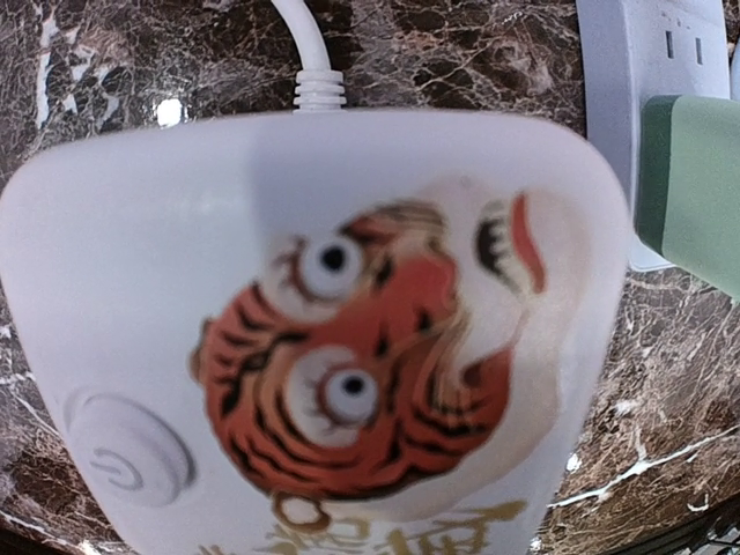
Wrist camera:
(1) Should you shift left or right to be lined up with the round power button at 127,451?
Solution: left
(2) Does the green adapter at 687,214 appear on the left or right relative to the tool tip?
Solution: right
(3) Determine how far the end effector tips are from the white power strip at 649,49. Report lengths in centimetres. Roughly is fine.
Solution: 14 cm
